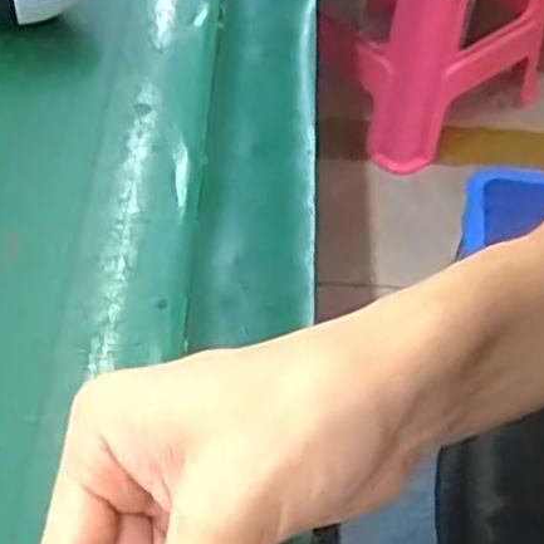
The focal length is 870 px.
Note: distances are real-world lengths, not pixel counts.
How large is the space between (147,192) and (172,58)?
0.118 m

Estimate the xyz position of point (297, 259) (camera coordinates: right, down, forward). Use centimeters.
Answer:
(1.0, -0.5, 38.1)

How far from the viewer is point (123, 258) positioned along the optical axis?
38.2 centimetres

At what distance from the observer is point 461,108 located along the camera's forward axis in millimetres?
1627

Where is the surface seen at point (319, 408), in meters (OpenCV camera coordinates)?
(0.012, 0.035, 0.219)

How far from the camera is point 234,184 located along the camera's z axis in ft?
1.347

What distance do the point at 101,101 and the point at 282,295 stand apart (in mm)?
157

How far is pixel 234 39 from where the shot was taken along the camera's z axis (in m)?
0.491

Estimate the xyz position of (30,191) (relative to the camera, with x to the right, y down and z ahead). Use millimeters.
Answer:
(-113, -37, 407)

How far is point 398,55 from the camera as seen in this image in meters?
1.477

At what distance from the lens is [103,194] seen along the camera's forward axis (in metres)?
0.408

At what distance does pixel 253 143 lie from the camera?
1.402 ft

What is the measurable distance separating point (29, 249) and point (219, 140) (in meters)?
0.107

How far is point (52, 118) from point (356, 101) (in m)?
1.197

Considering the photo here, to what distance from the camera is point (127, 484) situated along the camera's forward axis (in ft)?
0.754

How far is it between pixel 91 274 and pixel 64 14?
0.182 meters

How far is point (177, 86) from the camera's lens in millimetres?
472
